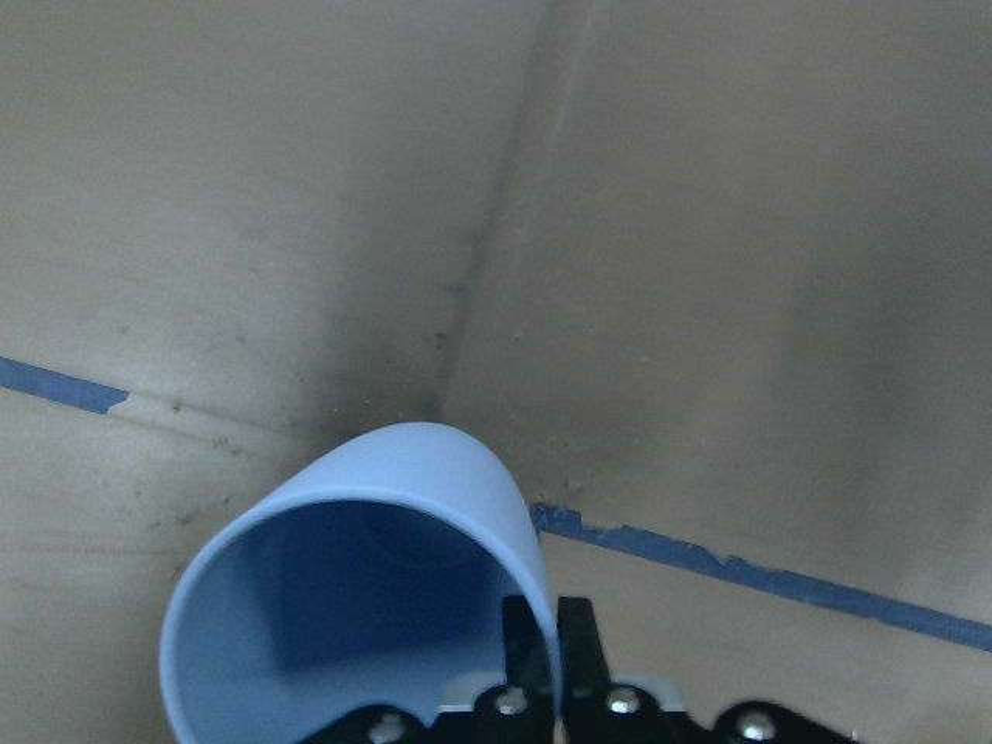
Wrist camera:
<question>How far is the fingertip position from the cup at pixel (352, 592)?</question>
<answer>8.6 centimeters</answer>
